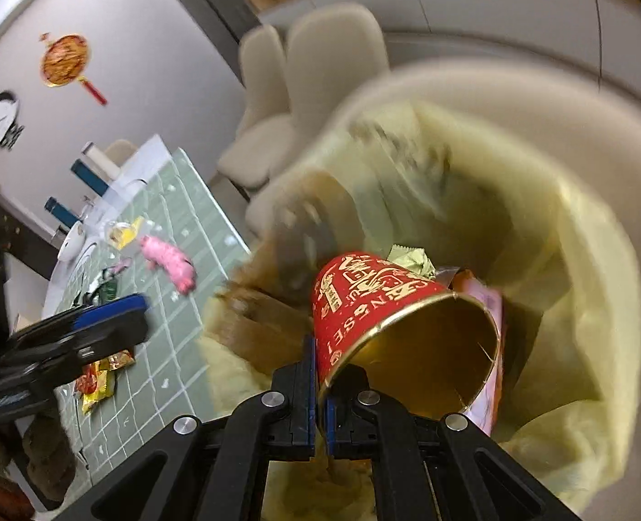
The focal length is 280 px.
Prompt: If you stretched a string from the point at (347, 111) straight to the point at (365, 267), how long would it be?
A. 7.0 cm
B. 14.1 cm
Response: B.

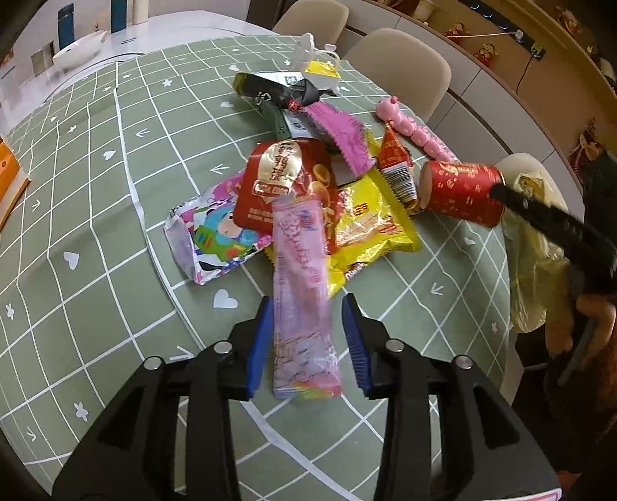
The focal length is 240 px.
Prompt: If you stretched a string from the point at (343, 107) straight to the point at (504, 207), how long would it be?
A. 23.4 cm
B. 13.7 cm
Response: A.

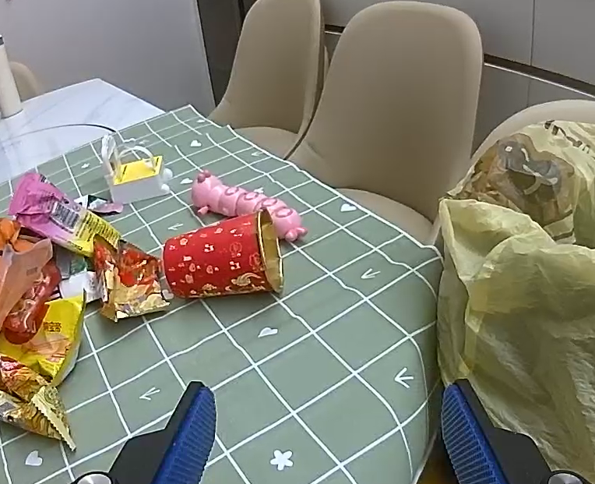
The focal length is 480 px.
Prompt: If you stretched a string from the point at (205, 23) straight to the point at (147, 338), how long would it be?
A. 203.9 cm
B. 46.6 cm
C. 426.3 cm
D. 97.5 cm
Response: A.

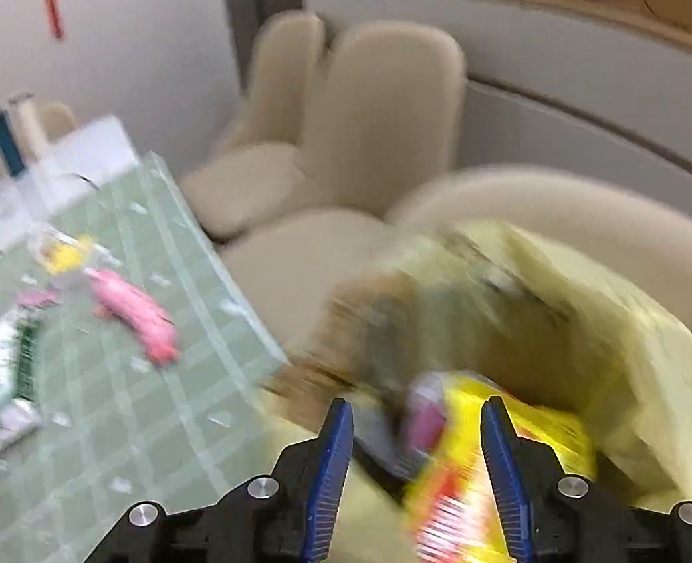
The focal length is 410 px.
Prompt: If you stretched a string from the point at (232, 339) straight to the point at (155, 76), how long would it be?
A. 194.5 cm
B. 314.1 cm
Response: A.

